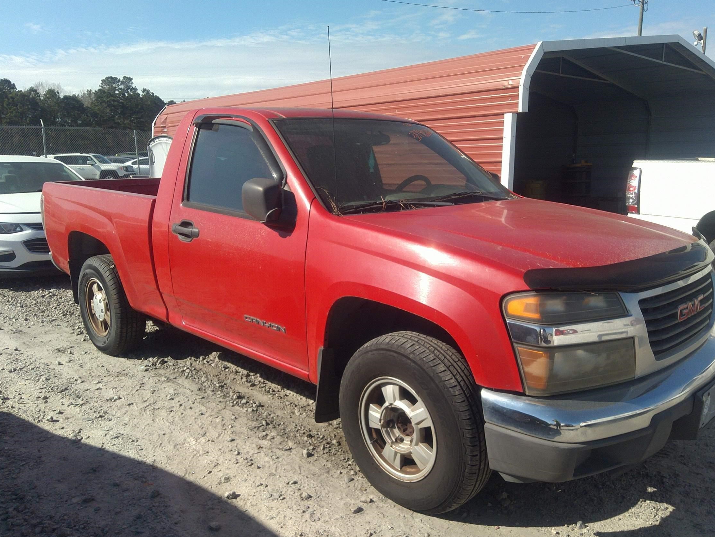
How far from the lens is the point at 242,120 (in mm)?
3795

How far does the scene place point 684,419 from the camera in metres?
2.58

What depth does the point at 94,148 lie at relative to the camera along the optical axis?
26014mm

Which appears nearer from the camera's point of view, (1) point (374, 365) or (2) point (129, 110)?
(1) point (374, 365)

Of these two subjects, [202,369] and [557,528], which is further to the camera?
[202,369]

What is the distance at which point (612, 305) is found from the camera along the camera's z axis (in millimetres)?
2393

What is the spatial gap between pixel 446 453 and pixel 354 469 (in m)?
0.90

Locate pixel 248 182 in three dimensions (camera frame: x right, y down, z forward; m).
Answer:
(-0.55, -0.43, 3.14)

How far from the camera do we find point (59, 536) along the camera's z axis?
2.74 metres

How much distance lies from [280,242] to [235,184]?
2.13 feet

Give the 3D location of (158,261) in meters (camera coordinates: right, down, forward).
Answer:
(-1.37, -0.05, 4.25)

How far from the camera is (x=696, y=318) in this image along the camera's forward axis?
283 centimetres

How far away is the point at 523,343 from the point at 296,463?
5.35ft

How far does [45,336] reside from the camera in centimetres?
581

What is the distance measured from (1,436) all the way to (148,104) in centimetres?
5487

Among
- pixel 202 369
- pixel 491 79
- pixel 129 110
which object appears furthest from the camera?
pixel 129 110

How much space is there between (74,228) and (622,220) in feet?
14.0

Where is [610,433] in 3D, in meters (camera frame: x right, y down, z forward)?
(0.97, 0.63, 2.29)

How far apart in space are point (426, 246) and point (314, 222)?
72 centimetres

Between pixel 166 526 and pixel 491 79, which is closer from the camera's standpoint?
pixel 166 526

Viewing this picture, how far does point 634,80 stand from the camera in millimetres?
11529

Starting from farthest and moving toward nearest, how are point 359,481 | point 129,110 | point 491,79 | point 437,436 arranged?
point 129,110, point 491,79, point 359,481, point 437,436

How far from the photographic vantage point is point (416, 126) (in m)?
4.36
